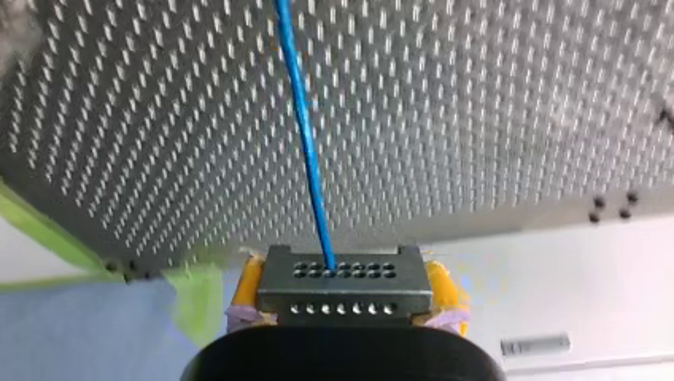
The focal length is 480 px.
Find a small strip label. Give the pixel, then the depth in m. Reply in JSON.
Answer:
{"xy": [533, 346], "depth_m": 0.873}

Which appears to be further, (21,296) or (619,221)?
(21,296)

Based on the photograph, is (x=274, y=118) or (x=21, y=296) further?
(x=21, y=296)

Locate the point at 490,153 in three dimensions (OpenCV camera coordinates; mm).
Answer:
(127, -43, 402)

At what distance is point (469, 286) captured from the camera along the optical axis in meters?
0.93

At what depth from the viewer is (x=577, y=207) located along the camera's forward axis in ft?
1.54

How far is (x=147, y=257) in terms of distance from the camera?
542mm

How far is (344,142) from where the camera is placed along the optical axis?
1.274ft

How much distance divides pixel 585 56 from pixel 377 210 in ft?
0.73

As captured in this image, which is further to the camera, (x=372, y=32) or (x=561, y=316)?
(x=561, y=316)

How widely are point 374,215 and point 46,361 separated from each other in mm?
636

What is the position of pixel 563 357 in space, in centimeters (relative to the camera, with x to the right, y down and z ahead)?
(39.8, 27.4, 85.3)

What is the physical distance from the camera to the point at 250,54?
0.32m

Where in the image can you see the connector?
(342,278)

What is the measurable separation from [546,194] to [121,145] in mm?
378

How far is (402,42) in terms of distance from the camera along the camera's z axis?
310 millimetres

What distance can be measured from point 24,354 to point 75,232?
0.41m

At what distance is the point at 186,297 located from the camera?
23.54 inches

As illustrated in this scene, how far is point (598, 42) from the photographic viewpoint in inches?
12.32
